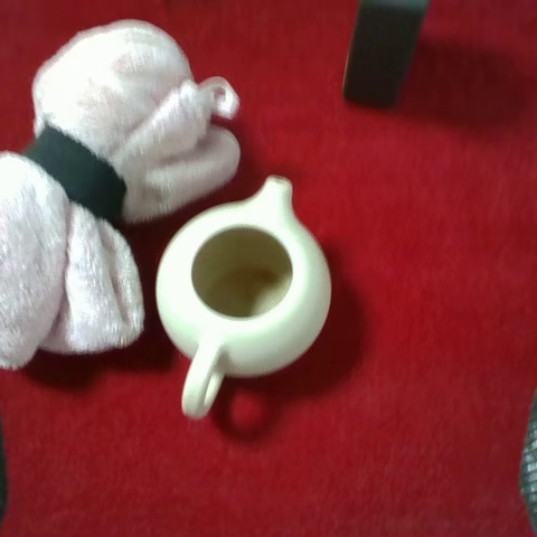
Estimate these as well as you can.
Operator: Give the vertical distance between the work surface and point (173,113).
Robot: 6.5 centimeters
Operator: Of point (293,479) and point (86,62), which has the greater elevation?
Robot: point (86,62)
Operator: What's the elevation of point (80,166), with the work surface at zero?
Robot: 6.7 centimeters
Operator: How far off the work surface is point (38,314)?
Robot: 5.1 centimeters
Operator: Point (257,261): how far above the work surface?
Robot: 1.7 centimeters
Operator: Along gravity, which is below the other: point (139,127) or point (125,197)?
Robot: point (125,197)
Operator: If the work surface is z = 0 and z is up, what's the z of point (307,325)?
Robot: 4.8 centimeters
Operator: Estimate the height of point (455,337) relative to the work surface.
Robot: 0.0 centimeters
